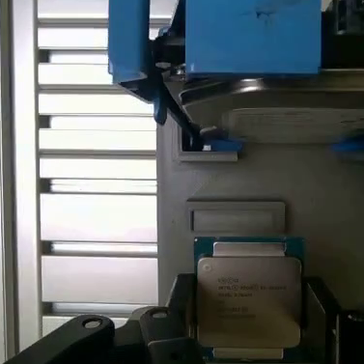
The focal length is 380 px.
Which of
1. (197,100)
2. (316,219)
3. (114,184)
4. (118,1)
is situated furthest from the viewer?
(114,184)

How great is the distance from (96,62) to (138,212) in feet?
0.318

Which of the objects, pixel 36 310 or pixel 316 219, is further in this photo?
pixel 36 310

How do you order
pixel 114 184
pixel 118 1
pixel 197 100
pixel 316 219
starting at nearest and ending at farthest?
pixel 118 1 → pixel 197 100 → pixel 316 219 → pixel 114 184

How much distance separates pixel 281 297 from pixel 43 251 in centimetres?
16.9

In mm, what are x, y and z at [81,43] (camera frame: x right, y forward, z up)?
(-61, 239, 85)

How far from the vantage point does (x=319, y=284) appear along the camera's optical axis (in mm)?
133

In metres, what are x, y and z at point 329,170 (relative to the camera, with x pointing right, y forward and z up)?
(0.088, 0.218, 0.007)

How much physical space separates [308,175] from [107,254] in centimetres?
13.4

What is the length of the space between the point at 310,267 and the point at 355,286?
30 mm

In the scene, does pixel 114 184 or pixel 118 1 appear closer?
pixel 118 1

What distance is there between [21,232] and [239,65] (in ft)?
0.721

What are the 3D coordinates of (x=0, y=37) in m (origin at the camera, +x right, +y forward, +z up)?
(-0.112, 0.244, 0.090)

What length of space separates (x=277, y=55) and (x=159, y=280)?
188 millimetres

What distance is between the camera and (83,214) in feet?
0.806

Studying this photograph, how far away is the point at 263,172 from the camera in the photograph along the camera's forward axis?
22.3cm

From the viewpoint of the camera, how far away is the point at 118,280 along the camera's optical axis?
0.246 m

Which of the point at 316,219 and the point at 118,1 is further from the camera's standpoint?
the point at 316,219

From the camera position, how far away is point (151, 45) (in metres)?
0.074

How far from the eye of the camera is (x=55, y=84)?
9.54 inches

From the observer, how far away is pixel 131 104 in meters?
0.238

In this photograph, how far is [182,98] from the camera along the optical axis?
9.8cm

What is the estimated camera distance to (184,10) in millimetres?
78
